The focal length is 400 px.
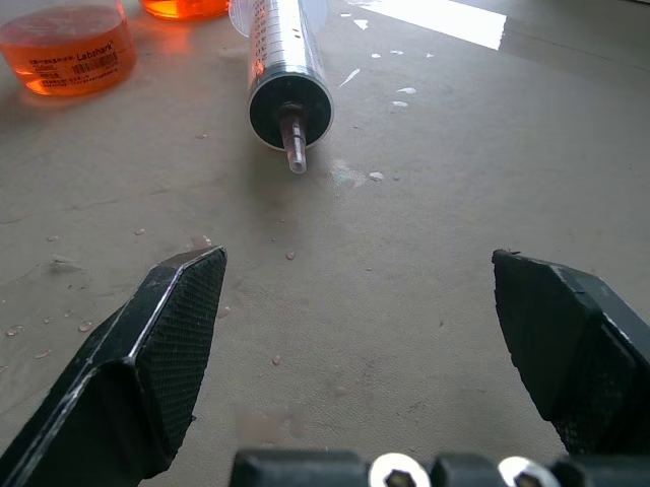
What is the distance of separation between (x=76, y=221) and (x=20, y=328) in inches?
1.93

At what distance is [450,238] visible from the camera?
15.9 centimetres

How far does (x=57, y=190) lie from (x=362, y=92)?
0.17 metres

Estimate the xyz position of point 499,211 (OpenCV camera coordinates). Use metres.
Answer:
(0.076, -0.013, 0.169)

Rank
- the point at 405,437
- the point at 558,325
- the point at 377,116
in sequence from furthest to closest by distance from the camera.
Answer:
1. the point at 377,116
2. the point at 405,437
3. the point at 558,325

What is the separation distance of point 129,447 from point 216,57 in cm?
26.5

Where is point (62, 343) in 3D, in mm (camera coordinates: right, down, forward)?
(-84, 33, 130)

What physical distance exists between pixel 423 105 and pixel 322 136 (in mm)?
80

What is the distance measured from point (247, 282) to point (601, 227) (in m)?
0.14

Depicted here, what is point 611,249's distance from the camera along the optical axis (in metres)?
0.15

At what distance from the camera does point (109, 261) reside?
0.503ft

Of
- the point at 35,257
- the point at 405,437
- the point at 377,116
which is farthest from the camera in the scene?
the point at 377,116

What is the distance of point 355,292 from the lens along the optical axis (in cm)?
14.2

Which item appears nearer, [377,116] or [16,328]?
[16,328]

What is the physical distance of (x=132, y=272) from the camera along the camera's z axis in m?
0.15

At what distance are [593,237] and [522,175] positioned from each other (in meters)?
0.04

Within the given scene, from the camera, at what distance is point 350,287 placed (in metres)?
0.14

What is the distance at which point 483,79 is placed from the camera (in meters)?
0.25

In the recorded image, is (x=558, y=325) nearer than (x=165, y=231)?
Yes

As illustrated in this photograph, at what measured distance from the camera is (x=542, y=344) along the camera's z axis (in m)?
0.08

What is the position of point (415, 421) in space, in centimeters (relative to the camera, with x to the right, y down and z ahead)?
(2.7, 5.1, 11.3)

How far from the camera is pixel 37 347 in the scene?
13.0 cm

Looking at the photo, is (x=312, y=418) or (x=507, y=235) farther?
(x=507, y=235)
